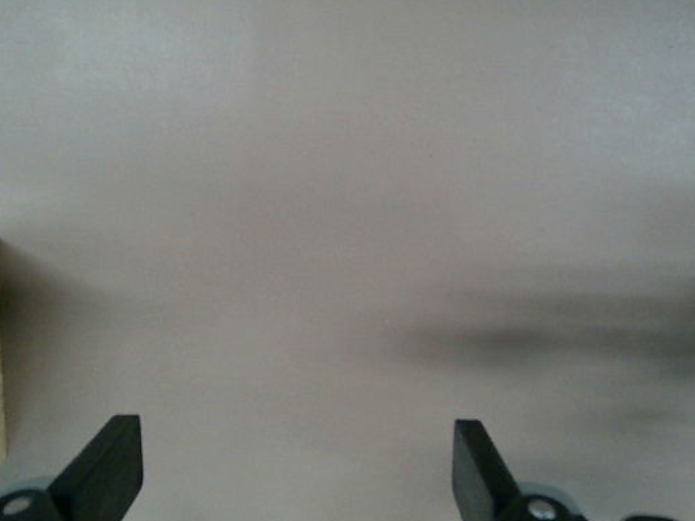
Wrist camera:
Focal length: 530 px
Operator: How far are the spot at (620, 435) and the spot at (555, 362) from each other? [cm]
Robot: 10.8 centimeters
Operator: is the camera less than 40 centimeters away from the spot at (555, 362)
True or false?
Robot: false
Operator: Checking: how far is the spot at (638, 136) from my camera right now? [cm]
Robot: 49.1 centimeters
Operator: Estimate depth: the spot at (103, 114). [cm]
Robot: 49.9 centimeters
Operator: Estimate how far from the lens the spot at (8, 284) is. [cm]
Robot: 54.4 centimeters
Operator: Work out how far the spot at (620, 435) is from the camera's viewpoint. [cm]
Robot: 56.2 centimeters
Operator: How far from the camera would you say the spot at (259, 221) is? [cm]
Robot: 52.0 centimeters
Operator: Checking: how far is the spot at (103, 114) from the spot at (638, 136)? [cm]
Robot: 50.7 centimeters
